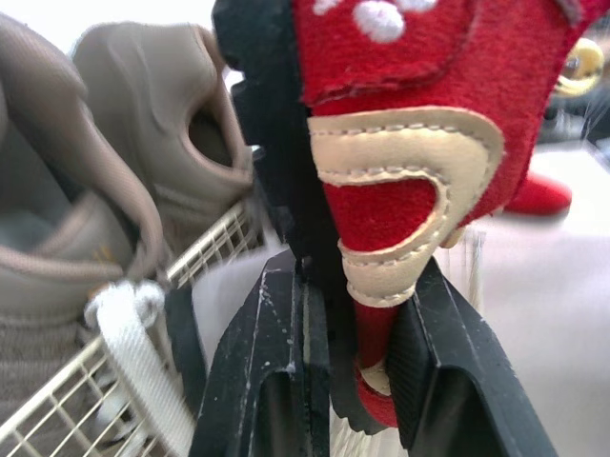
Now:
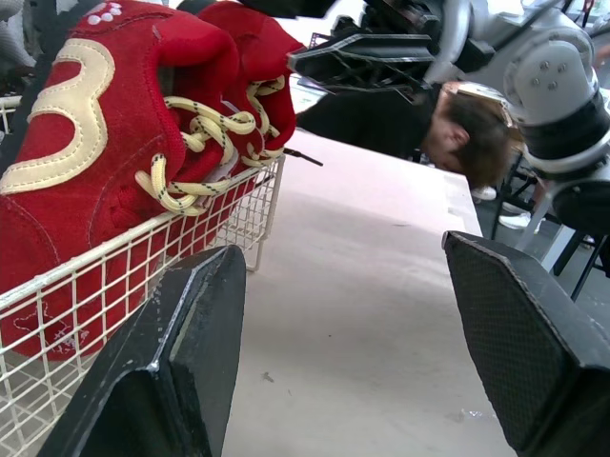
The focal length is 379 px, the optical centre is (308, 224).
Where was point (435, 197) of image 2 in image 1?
[576, 192]
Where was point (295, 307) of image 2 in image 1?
[541, 384]
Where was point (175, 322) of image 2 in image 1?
on the gripper
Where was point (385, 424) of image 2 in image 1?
out of view
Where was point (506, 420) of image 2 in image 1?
on the gripper
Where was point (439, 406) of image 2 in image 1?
out of view
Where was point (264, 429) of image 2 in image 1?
out of view
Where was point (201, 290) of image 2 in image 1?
on the gripper
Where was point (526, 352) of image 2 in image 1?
on the gripper
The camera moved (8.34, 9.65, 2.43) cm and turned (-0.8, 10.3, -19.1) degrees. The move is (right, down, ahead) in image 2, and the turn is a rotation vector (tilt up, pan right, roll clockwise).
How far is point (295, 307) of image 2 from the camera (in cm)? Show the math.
In image 1: (541, 384)
Lens distortion: small
With the camera's turn undone = (541, 384) rotated by (0.8, -10.3, 19.1) degrees = (399, 418)
Parallax in y = 418 − 307 = 111 px
Pixels from centre = 418 − 224 = 194 px
Depth = (focal length × move down − pixels from centre × move ahead) / parallax = (379 × 9.65 − 194 × 2.43) / 111 = (3657.35 − 471.42) / 111 = 3185.93 / 111 = 28.7 cm
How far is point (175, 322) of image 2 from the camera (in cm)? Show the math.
In image 1: it moves with the camera, so can't triangulate
Depth by eye ≈ 6.1 cm
